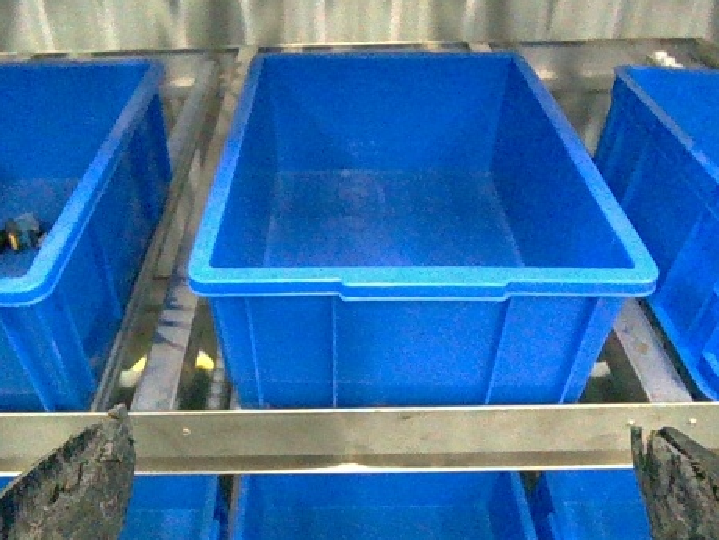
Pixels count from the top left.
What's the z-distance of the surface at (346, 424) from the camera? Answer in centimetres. Depth: 48.4 centimetres.
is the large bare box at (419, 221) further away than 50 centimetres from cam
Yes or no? yes
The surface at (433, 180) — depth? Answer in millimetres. 882 millimetres, roughly.
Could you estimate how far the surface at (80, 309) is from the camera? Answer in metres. 0.516 metres.
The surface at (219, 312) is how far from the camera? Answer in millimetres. It's 458 millimetres away.
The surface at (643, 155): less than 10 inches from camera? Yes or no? no
